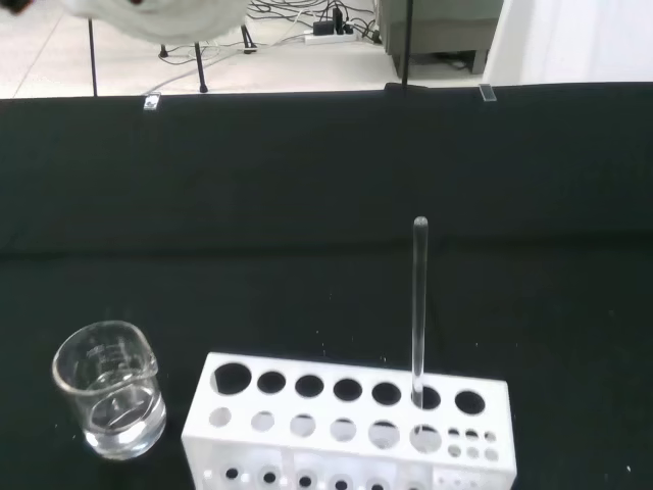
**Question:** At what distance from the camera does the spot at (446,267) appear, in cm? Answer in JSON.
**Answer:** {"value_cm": 66.7}

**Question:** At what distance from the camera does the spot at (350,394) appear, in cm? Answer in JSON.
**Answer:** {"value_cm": 47.6}

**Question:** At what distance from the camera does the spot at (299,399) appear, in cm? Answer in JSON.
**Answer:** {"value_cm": 44.9}

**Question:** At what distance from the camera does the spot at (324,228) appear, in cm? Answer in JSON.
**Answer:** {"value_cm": 71.3}

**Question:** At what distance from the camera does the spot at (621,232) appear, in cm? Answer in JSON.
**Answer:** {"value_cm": 70.9}

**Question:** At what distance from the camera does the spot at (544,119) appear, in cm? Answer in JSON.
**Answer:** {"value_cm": 87.9}

